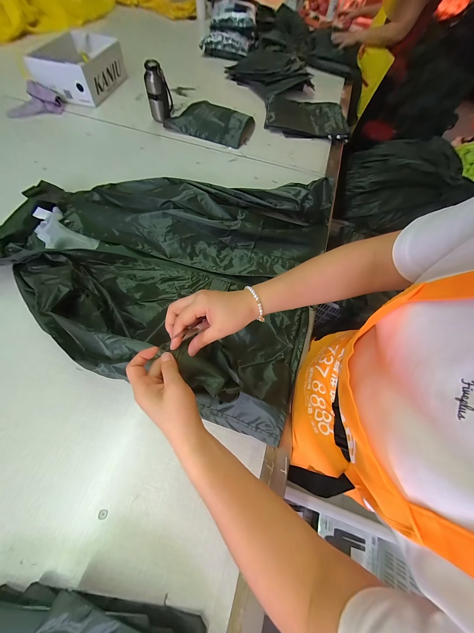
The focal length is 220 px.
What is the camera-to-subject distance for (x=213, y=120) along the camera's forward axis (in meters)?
0.856

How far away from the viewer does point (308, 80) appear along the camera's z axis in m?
1.155

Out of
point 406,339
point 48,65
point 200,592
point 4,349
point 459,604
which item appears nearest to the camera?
point 459,604

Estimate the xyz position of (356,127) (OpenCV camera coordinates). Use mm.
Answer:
(863, -1368, 1607)

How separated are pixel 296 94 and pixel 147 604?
1742 millimetres

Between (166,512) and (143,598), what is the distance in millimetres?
99

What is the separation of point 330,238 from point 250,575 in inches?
57.81

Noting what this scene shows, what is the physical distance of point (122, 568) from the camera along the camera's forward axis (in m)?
0.339

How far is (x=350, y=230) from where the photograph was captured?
1342 mm

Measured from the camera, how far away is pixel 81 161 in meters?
0.882

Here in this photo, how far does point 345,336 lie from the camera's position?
1.288 feet

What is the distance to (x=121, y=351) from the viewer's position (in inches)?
13.86

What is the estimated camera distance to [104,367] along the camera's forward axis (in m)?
0.339

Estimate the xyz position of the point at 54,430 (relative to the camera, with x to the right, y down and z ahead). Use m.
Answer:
(-0.344, 0.214, 0.419)

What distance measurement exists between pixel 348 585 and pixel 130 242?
725mm

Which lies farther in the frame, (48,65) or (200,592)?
(48,65)

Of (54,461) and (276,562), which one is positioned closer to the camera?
(276,562)

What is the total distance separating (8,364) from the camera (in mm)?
465

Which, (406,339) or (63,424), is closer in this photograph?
(406,339)

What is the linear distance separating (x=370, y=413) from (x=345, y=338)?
7.81 inches

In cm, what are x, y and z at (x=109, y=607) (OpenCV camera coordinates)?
(-17.7, 40.3, 30.7)

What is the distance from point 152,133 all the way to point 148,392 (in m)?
1.069

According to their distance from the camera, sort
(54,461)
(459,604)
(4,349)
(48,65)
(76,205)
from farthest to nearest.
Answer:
(48,65) > (76,205) > (4,349) > (54,461) > (459,604)
